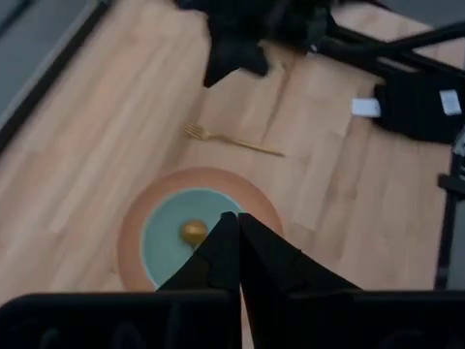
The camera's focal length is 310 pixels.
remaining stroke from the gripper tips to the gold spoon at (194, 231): 12 inches.
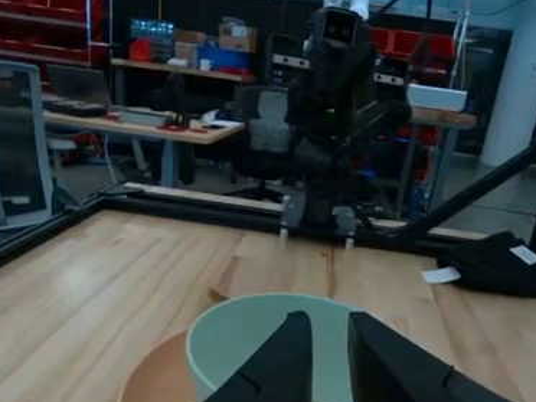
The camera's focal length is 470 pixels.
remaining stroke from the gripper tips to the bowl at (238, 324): 9 inches.
